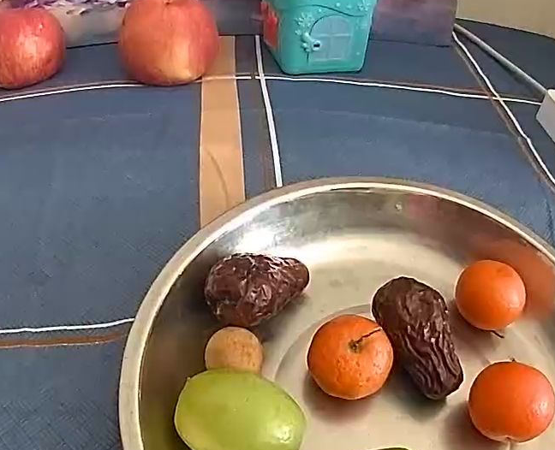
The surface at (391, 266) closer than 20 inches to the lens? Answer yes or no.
yes
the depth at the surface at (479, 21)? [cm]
55.3 centimeters
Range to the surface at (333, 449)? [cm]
20.9 centimeters
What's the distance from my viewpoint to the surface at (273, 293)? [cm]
23.1 centimeters
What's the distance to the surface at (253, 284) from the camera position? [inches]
8.9 inches
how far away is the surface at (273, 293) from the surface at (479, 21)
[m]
0.485 meters
